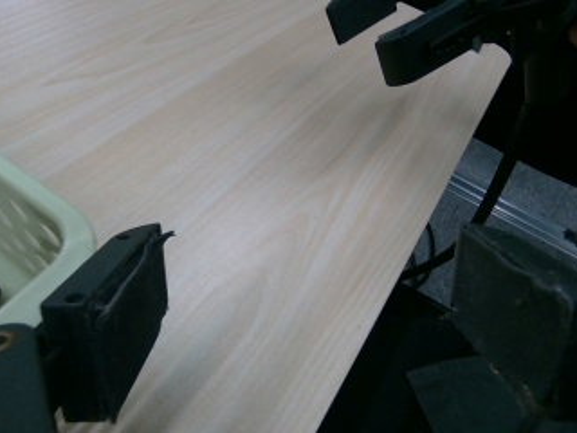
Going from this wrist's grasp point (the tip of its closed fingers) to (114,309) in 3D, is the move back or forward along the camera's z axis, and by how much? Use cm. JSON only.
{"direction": "back", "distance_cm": 5.0}

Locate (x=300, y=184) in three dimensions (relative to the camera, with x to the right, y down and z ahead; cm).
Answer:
(0.7, -2.0, 25.2)

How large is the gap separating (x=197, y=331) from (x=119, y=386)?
0.120m

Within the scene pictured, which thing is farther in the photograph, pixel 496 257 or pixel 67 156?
pixel 67 156

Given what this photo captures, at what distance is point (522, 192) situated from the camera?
1559 mm

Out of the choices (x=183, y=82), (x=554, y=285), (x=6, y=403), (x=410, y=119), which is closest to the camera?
(x=6, y=403)

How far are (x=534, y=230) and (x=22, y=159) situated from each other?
5.244 feet

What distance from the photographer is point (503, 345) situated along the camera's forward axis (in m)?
0.077

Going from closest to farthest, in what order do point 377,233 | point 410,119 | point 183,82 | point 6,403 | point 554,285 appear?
point 6,403
point 554,285
point 377,233
point 183,82
point 410,119

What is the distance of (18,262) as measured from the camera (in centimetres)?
17.1

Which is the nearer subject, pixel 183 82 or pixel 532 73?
pixel 532 73

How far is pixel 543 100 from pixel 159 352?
0.262m

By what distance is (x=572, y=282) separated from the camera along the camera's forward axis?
0.068 meters

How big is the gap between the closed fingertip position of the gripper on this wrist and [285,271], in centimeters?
10.1

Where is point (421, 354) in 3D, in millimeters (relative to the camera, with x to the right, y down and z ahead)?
(107, 111, 318)

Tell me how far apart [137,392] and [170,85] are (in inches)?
8.33

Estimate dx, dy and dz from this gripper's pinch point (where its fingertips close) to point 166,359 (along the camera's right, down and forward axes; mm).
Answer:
(-60, 56, 58)

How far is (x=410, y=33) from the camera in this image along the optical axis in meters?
0.169

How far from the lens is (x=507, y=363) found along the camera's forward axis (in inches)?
3.02

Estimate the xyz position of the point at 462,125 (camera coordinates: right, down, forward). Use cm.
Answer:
(14.4, -7.6, 32.8)

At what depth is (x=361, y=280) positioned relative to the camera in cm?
21.8

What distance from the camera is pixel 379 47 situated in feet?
0.574

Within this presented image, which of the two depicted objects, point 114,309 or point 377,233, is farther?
point 377,233

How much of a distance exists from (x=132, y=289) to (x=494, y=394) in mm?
308

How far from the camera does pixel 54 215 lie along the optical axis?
0.110 m

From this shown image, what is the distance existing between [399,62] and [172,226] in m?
0.141

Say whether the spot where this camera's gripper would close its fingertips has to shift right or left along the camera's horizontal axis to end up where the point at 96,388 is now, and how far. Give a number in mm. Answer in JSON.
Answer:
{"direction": "left", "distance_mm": 36}
